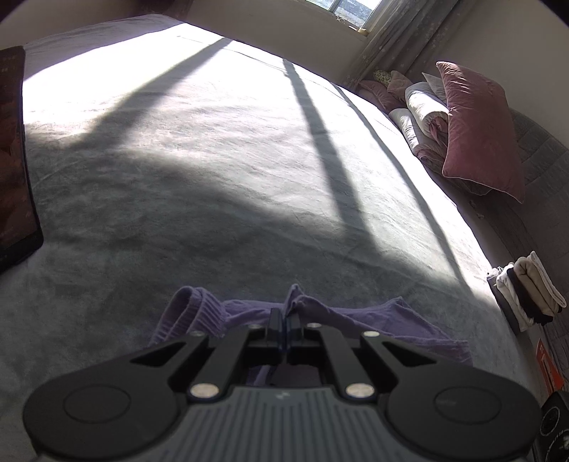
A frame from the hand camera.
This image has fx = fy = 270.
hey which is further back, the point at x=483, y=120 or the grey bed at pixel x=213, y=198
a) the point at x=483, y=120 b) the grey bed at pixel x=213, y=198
a)
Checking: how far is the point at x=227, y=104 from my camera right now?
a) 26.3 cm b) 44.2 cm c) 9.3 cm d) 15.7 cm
b)
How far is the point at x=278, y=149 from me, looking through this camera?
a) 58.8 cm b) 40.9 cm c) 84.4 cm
b)
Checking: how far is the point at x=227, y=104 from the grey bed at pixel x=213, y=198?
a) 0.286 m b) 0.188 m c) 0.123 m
a)
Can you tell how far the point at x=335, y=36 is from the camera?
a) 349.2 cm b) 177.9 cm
b)
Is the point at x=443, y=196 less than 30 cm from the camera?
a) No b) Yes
a)
